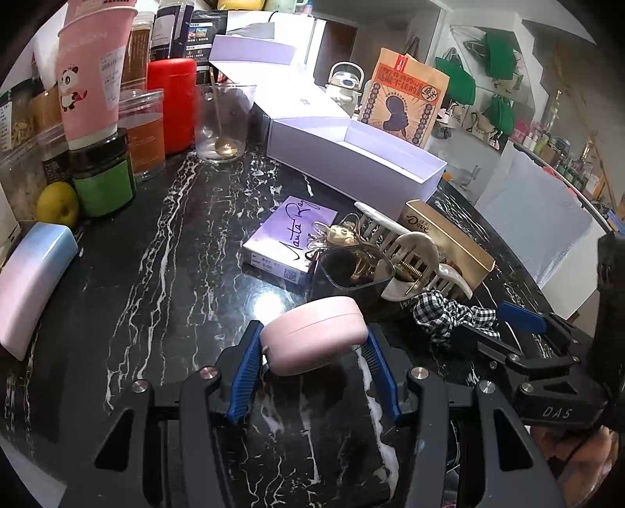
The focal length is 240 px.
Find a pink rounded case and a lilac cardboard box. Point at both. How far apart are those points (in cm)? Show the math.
Pink rounded case: at (317, 332), depth ≈ 8.9 cm
Lilac cardboard box: at (276, 247), depth ≈ 17.1 cm
Gap in the image plane ≈ 4.7 cm
Depth gap = 17.1 − 8.9 = 8.2 cm
Straight-line distance = √(gap in the image plane² + depth gap²) = √(4.7² + 8.2²) = 9.5 cm
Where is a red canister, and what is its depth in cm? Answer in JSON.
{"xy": [176, 122], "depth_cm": 26.0}
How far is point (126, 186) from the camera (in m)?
0.182
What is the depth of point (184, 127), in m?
0.278
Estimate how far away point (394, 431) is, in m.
0.107
